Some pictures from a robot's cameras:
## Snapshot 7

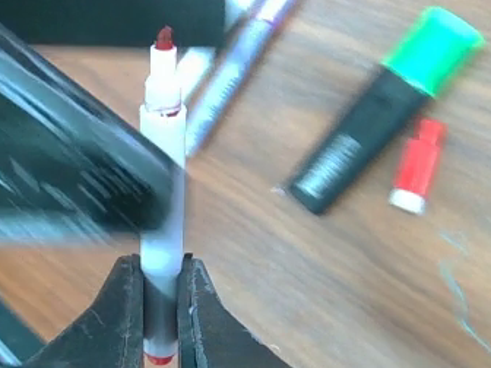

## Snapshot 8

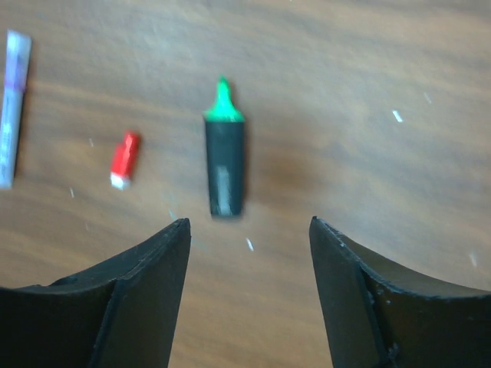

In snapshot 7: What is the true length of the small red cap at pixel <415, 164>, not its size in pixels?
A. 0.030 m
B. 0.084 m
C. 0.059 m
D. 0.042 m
D. 0.042 m
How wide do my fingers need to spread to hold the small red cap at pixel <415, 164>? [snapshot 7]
0.015 m
